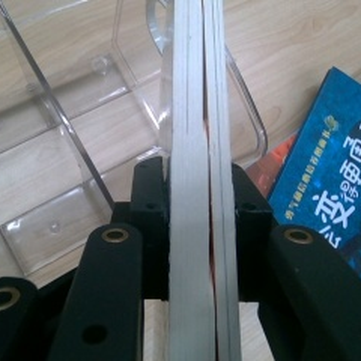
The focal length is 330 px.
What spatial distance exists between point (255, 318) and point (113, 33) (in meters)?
0.292

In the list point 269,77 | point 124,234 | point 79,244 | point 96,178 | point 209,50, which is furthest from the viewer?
point 269,77

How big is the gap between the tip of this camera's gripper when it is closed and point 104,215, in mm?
176

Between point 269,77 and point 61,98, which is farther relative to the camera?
point 269,77

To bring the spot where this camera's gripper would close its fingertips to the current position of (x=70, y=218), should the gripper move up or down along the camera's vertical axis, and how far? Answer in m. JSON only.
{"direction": "down", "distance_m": 0.025}

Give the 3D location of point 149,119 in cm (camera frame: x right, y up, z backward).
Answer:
(-2.9, 5.6, -29.8)

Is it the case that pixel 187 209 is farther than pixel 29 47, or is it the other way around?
pixel 29 47

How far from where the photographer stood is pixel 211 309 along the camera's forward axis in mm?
77

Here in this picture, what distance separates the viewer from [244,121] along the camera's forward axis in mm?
170

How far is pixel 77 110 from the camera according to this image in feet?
0.925

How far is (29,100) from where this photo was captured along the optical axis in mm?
272

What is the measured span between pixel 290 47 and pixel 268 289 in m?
0.326

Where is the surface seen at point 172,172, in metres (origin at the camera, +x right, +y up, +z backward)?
(-0.002, 0.002, -0.085)

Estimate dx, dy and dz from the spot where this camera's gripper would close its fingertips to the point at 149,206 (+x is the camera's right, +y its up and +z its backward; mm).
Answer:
(-8, 1, 29)

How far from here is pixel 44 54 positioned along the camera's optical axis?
28.0 centimetres

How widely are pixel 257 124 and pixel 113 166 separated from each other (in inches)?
6.16

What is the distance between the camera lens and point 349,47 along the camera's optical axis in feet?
1.202

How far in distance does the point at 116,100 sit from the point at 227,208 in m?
0.234

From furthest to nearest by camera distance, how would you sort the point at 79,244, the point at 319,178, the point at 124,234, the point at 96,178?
the point at 319,178 → the point at 79,244 → the point at 96,178 → the point at 124,234

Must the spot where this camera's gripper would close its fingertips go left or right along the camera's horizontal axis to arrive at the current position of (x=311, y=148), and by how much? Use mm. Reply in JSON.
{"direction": "right", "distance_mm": 118}

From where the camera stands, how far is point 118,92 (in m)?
0.293

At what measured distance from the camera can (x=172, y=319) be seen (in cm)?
7.4

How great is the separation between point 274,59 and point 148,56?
0.131 metres

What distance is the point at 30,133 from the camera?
0.883ft

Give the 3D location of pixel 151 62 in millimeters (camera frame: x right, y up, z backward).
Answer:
(-28, 111, -305)

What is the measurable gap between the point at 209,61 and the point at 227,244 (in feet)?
0.173
